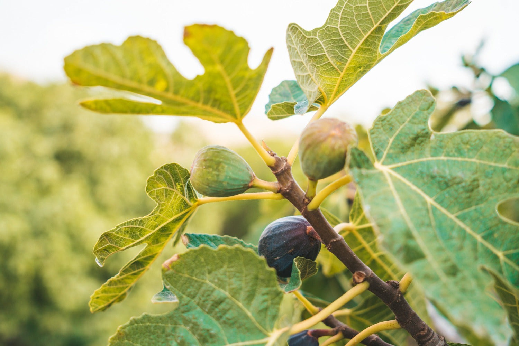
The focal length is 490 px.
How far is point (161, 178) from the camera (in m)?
0.395
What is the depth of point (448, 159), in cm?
32.3
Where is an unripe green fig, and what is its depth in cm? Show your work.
Location: (220, 172)
Endpoints: (191, 165), (253, 180)
Apparent size = sqrt((253 - 191)**2 + (180 - 165)**2) = 64 px
Real size ~ 4.5 cm
Depth = focal length * real size / apparent size = 490 * 4.5 / 64 = 34.5 cm
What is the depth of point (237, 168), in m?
0.354
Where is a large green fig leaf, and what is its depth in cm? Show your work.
Location: (167, 82)
Endpoints: (65, 71), (262, 78)
Apparent size = sqrt((262 - 65)**2 + (78 - 71)**2) = 197 px
Real size ~ 12.1 cm
Depth = focal length * real size / apparent size = 490 * 12.1 / 197 = 30.1 cm
